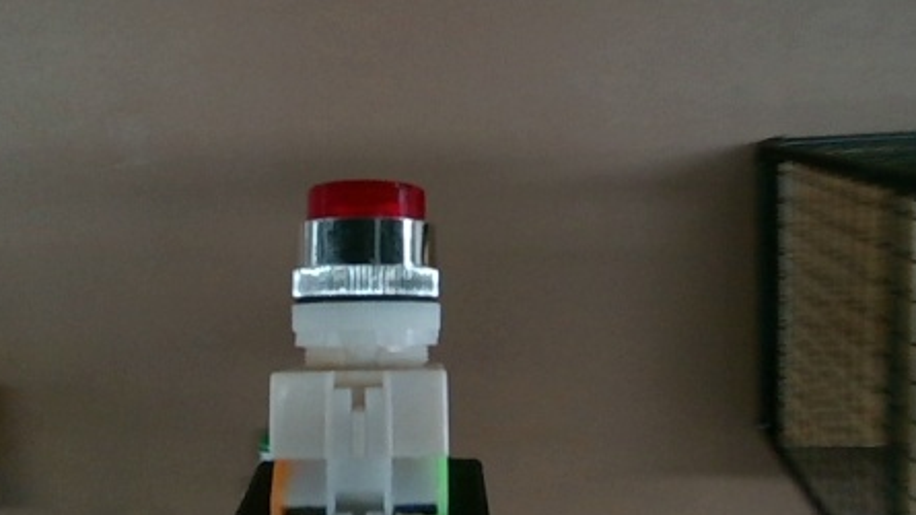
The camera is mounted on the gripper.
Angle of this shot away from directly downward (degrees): 13
